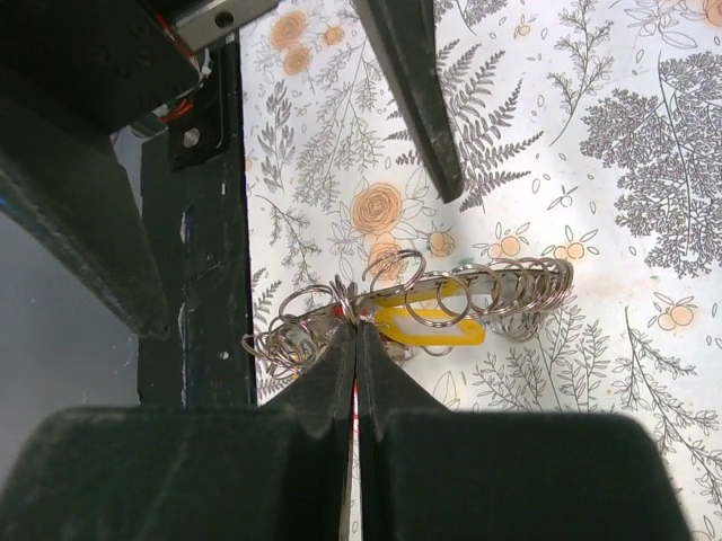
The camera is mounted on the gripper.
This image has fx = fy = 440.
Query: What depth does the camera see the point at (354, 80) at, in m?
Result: Roughly 0.359 meters from the viewpoint.
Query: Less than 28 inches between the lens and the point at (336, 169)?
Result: Yes
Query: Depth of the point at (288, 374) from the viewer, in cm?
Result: The depth is 31.7 centimeters.
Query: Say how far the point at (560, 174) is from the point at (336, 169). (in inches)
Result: Around 6.3 inches, point to point.
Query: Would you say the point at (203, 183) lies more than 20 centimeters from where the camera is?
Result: Yes
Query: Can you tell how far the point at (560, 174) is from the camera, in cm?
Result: I'd estimate 26.9 centimeters.
